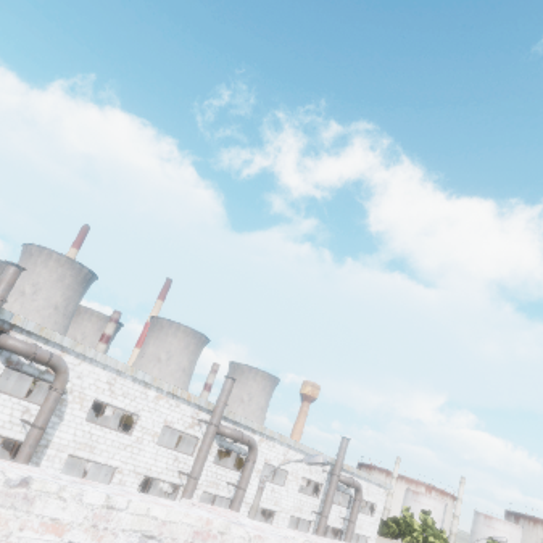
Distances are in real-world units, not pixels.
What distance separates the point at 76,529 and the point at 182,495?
2687 cm

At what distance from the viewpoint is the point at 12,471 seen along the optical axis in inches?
94.6

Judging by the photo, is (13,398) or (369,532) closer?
(13,398)

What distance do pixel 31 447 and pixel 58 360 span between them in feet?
11.3

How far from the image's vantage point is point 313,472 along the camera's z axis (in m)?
37.3

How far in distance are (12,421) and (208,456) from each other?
461 inches

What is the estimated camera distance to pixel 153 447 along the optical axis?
88.0ft

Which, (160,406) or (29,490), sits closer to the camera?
(29,490)

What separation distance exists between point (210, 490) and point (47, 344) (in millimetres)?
13450

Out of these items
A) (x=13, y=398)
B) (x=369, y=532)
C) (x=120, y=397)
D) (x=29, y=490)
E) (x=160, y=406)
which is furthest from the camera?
(x=369, y=532)

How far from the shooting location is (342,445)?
125 ft

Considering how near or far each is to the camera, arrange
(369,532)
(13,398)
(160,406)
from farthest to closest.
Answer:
(369,532) > (160,406) > (13,398)

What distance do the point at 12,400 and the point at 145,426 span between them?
7.04 m

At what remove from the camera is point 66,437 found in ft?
76.3

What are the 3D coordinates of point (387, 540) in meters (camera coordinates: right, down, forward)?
(15.76, 36.42, 71.60)

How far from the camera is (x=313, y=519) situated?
123ft

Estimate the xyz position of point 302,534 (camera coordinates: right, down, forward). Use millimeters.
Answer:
(252, 2148, 4328)

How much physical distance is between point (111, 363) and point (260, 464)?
13431 millimetres

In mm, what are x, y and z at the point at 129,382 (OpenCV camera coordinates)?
(-6941, 5428, 25576)

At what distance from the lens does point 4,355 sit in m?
21.1

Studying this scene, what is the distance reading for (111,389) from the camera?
24866mm

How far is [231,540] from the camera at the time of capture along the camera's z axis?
3352 millimetres

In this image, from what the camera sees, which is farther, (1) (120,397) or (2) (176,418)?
(2) (176,418)
